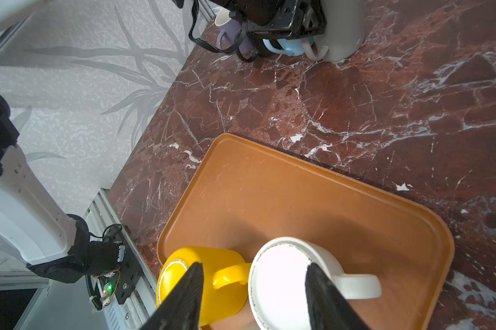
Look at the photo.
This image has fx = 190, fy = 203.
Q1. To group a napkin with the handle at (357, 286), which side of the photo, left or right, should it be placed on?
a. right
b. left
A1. a

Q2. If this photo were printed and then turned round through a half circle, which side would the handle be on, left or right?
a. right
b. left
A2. b

